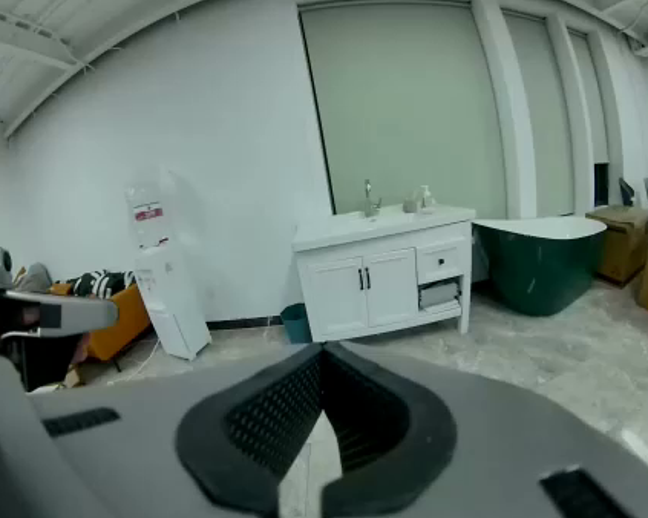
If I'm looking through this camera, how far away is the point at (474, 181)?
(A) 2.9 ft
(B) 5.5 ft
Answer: (B)
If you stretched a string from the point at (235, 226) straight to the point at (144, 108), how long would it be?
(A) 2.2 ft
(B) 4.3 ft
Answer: (B)
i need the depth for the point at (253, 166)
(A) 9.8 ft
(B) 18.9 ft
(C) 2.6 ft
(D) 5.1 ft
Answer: (D)
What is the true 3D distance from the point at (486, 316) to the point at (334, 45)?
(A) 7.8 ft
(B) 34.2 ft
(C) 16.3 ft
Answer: (A)
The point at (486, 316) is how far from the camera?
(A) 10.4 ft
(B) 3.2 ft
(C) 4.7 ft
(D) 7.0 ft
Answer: (C)
